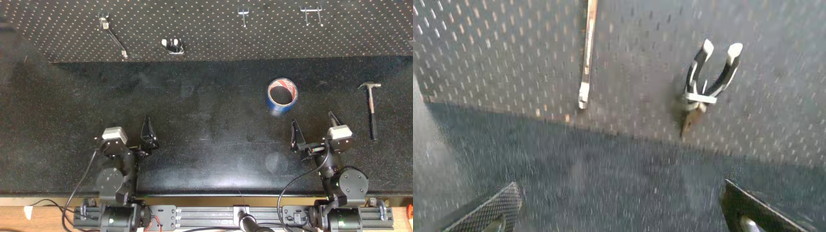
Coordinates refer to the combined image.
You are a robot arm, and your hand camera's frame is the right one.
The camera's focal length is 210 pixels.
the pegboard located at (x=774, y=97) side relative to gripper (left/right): right
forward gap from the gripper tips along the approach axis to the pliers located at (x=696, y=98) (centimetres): 21.8
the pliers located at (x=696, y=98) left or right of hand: right
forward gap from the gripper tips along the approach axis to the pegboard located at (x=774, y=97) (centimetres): 24.7
